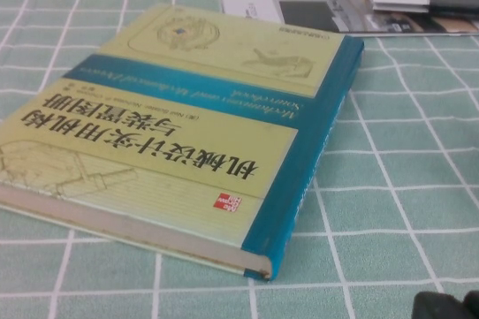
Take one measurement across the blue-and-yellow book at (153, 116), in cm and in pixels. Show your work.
Real size ~ 19.5 cm
Edges: (47, 87), (317, 161)
Size in pixels = sqrt((317 - 47)**2 + (161 - 87)**2) = 280 px
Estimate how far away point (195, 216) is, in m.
0.284
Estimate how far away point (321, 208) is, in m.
0.326
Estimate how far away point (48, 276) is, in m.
0.277
